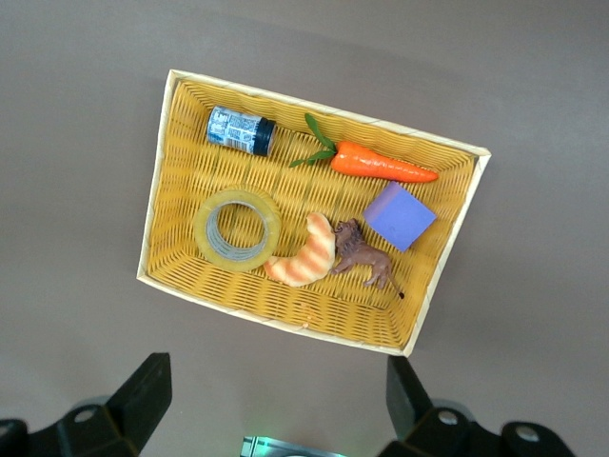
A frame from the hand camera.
Query: Which way would a fan aimed from the toy carrot near [354, 159] at the tape near [229, 257] push the air, left or right as seen by the camera?
Result: Left.
Query: When the gripper slides sideways to push the tape near [229, 257], which side of the gripper leads, right or left, from the camera's view?
Result: Left.
Query: Rotating the picture 90 degrees counterclockwise, which would sit farther left, the tape near [229, 257] or the toy carrot near [354, 159]?
Result: The toy carrot.
